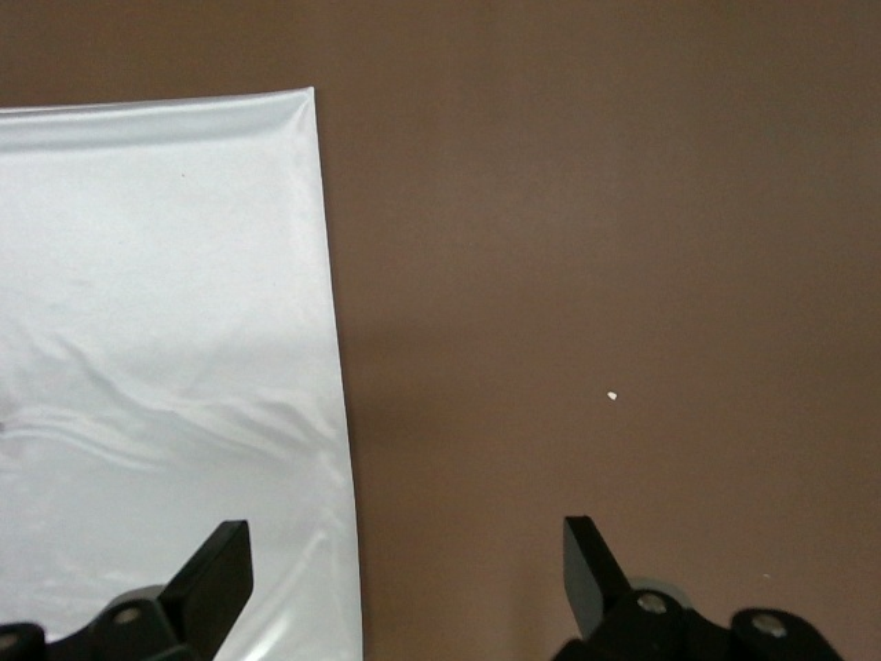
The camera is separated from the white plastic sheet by 59 cm.
